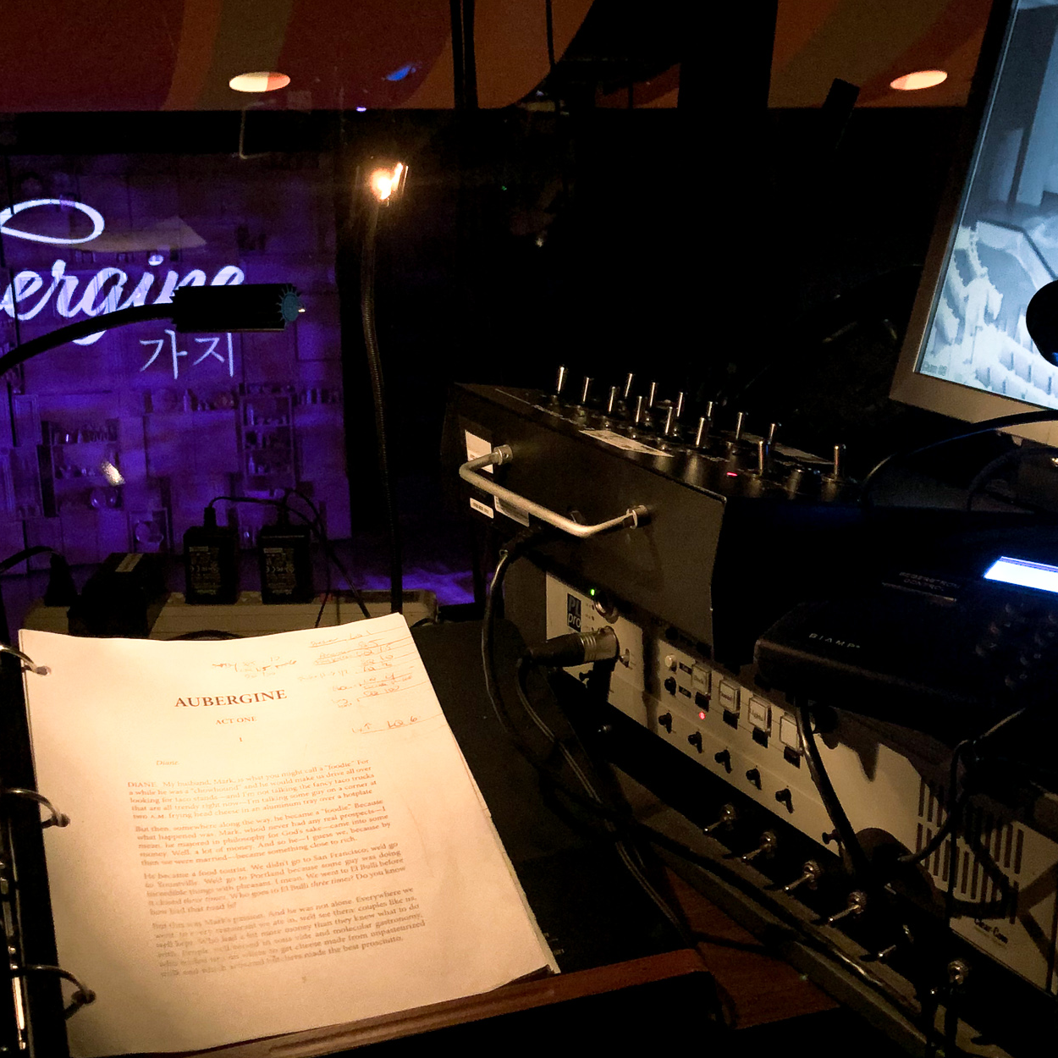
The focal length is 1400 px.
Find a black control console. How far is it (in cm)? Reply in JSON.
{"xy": [675, 492], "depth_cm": 79.3}
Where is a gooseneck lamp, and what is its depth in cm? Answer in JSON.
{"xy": [382, 199], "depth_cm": 108.6}
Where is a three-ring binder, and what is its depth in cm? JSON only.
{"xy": [8, 876], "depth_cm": 67.0}
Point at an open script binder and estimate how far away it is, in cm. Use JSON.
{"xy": [230, 845], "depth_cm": 73.1}
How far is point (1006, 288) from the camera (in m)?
0.891
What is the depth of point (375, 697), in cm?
83.6
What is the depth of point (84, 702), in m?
0.782
